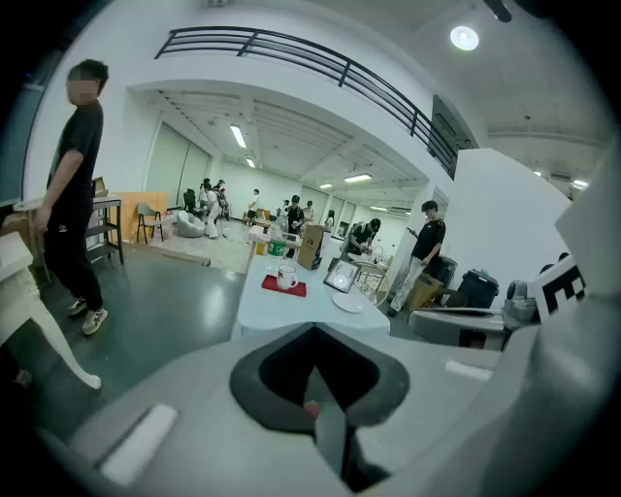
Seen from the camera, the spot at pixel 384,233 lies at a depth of 4.71 m.
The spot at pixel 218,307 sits 1.18 m from the camera.
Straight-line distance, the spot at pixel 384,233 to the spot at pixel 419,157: 3.02 m.
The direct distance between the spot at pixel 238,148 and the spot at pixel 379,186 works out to 4.52 m.
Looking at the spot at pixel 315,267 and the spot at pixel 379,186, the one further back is the spot at pixel 379,186.
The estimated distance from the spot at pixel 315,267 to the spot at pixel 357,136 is 2.42 m.
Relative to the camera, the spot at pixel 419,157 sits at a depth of 1.93 m.
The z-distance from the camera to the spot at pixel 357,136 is 2.05 m.
